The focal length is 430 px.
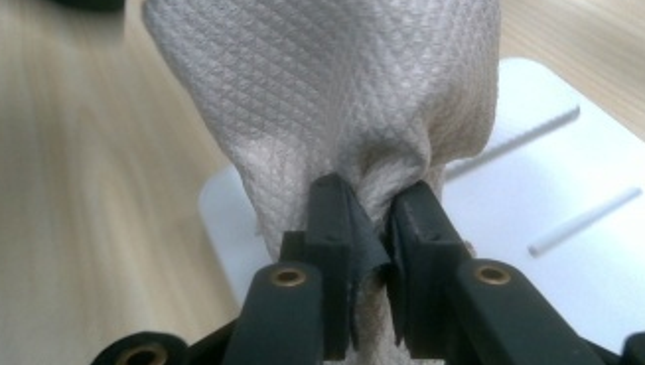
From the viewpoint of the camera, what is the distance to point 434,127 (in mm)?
87

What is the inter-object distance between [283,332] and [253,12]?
0.06 m

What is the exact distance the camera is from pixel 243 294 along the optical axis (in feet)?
0.40

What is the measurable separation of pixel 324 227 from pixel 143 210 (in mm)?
120

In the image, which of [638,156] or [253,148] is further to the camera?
[638,156]

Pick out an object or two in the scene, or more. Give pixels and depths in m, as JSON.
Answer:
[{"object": "crumpled beige paper towel", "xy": [344, 52], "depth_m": 0.083}]

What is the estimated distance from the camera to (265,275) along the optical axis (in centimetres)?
6.9

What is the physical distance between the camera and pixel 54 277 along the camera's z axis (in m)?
0.15

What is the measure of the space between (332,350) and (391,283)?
1.8 centimetres

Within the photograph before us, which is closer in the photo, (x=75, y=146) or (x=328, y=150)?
(x=328, y=150)

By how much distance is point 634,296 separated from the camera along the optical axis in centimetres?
13.3

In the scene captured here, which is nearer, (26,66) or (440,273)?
(440,273)

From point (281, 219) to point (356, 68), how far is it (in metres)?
0.04

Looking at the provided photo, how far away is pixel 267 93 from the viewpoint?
9.1cm

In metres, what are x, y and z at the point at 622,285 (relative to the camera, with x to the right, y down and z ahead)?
(0.096, 0.033, 0.136)

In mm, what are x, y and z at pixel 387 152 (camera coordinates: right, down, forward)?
(13, -6, 87)

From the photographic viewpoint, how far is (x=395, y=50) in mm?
79

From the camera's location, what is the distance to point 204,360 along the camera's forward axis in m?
0.06
